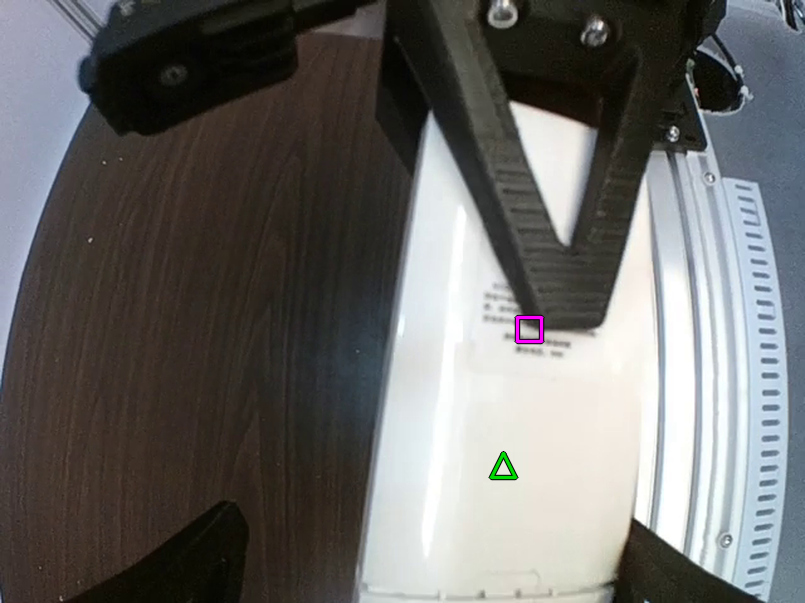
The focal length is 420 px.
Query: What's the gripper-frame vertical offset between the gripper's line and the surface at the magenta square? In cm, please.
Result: It's 5.3 centimeters up.
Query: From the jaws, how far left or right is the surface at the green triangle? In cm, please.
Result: 1.5 centimeters right, approximately.
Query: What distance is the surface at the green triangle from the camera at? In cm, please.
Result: 7.0 centimeters from the camera.
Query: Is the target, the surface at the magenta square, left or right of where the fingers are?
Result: Right, I think.
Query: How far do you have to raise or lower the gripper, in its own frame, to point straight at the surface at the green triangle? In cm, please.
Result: Nudge it 3.4 centimeters up.
